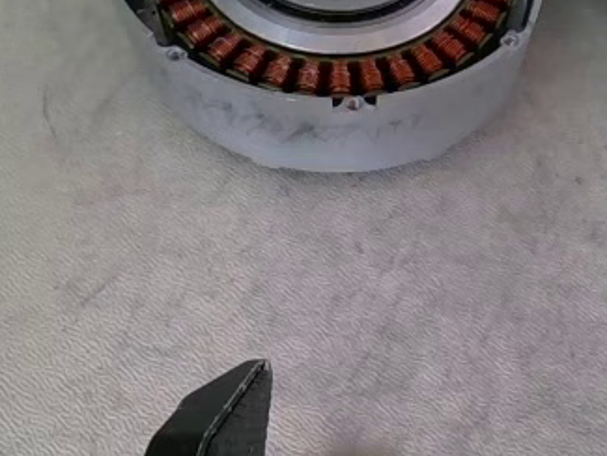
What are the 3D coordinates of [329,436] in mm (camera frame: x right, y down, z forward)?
(5, 40, 138)

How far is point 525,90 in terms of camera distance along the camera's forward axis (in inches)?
7.00

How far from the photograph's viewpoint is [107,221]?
0.525 ft

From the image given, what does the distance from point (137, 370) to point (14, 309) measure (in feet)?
0.092

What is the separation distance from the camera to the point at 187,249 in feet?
0.516

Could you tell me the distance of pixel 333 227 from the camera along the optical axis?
0.160 metres

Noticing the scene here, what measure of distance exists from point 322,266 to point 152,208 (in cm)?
3.8

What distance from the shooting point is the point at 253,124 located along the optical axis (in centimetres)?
15.2

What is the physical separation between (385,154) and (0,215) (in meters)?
0.080

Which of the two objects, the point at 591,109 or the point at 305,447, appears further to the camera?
the point at 591,109

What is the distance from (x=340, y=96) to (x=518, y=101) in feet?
0.180

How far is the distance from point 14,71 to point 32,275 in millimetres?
51

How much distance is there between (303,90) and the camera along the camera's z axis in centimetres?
14.7

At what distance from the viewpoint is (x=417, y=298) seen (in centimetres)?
15.2

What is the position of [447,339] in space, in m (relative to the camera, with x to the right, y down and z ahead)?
(0.030, 0.023, 0.147)

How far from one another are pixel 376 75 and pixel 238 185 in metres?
0.039

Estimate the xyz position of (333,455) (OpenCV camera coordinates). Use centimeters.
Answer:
(0.6, 4.3, 13.7)

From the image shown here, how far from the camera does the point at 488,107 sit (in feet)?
0.533

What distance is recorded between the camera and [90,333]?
0.148 metres
